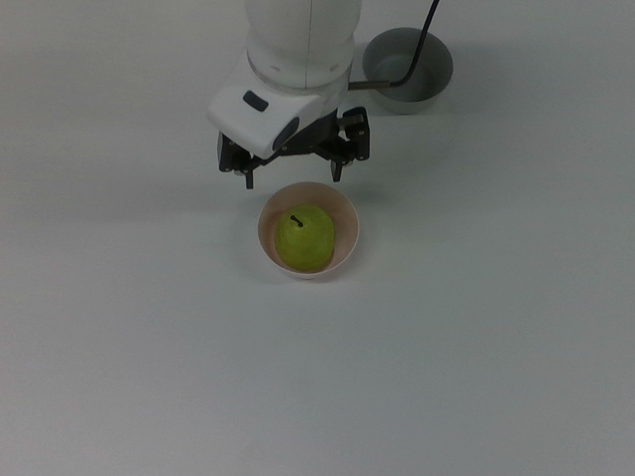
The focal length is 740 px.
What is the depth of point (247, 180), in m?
0.772
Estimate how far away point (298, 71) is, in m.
0.564
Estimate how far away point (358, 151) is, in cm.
73.9
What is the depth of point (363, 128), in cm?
70.3
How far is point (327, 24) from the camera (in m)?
0.517
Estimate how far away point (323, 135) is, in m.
0.665
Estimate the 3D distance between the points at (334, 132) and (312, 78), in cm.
13.7
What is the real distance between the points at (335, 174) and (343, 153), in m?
0.037
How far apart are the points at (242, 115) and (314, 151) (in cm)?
13.9
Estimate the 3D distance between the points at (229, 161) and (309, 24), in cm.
24.0
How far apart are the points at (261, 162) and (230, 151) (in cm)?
3.4
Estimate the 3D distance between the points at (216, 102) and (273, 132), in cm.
5.4
